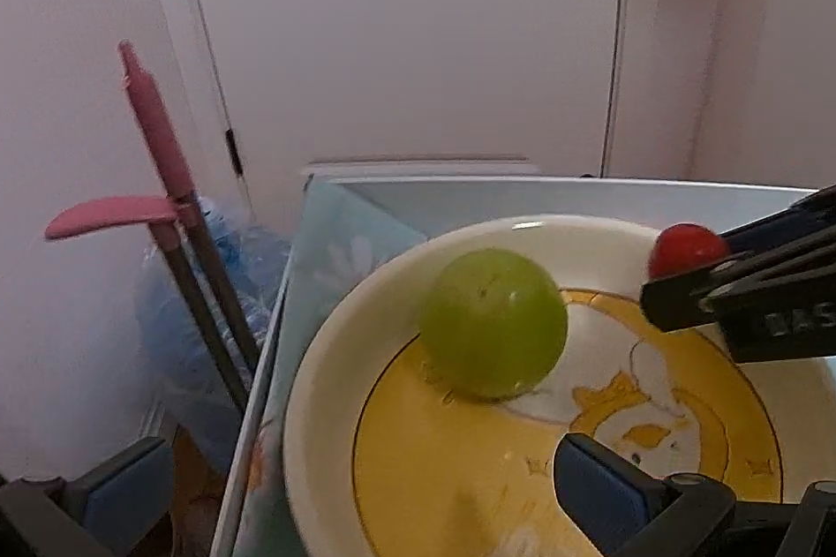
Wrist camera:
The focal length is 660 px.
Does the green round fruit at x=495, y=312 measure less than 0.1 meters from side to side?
Yep.
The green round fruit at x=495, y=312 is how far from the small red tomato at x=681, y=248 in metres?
0.069
